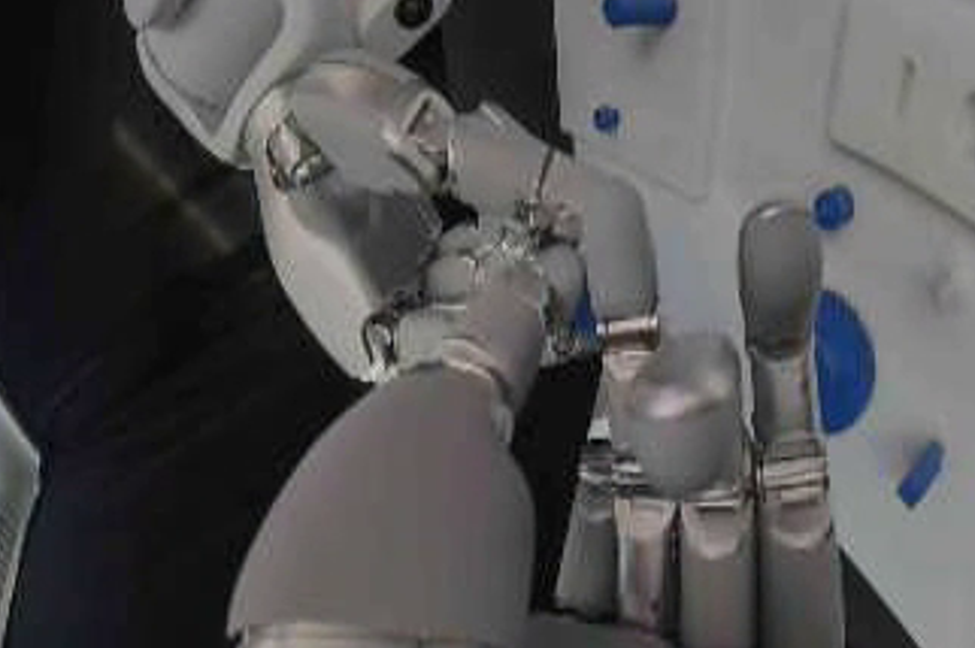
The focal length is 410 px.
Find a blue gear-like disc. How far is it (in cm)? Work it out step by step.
Location: (843, 370)
Endpoints: (844, 298), (844, 431)
Size in pixels = 431 − 298 = 133 px
True size ≈ 4.7 cm
Distance from the camera = focal length × true size ÷ size in pixels = 410 × 4.7 ÷ 133 = 14.5 cm
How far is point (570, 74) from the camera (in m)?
0.236
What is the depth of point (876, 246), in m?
0.129
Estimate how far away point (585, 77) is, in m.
0.227
